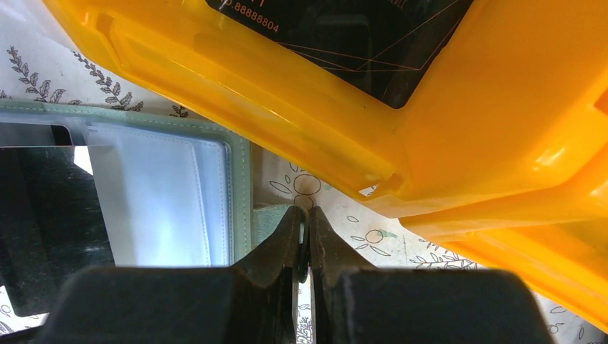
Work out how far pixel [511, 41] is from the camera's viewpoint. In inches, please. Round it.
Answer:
Depth: 3in.
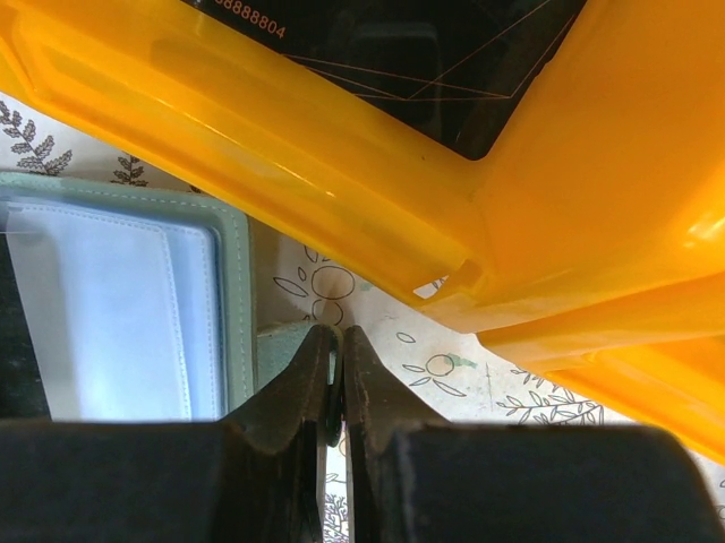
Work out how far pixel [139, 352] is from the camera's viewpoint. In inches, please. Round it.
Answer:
Depth: 6in.
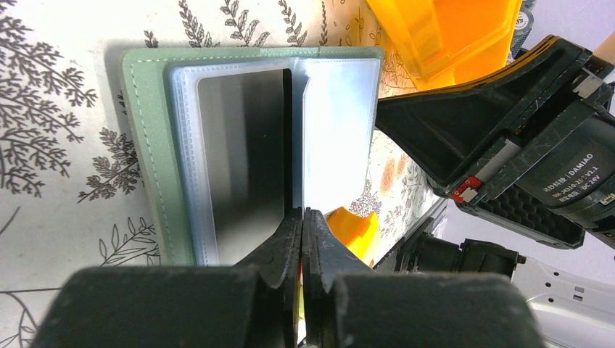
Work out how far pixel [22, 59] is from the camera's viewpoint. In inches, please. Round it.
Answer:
Depth: 3in.
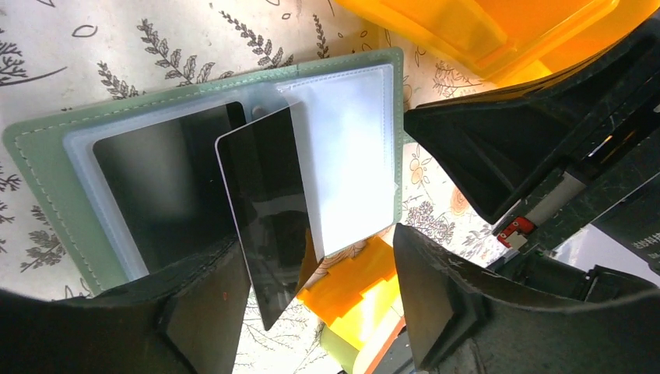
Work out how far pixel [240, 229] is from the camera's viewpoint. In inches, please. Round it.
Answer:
Depth: 5in.
